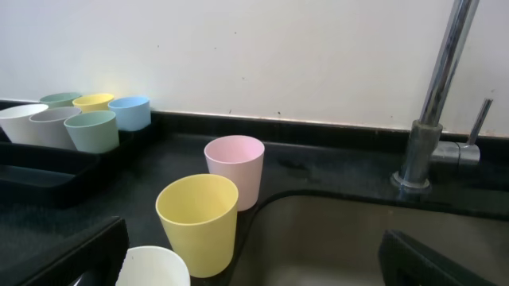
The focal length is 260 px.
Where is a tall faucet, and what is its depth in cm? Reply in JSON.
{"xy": [426, 149], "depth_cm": 35.8}
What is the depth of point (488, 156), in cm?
44.6
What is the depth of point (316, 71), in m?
0.46
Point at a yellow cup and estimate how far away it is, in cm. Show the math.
Pixel: (196, 202)
Edge pixels: (186, 176), (225, 267)
Size in pixels = √((225 - 186)² + (267 - 176)²) = 99 px
Actual size ≈ 10.1 cm
Depth = focal length × actual size / size in pixels = 260 × 10.1 / 99 = 26.5 cm
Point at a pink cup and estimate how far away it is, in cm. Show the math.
Pixel: (234, 152)
Edge pixels: (208, 169), (260, 175)
Size in pixels = √((260 - 208)² + (175 - 169)²) = 52 px
Actual size ≈ 6.5 cm
Depth = focal length × actual size / size in pixels = 260 × 6.5 / 52 = 32.5 cm
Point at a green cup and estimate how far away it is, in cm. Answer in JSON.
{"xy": [60, 99], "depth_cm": 56.6}
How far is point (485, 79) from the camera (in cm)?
41.2
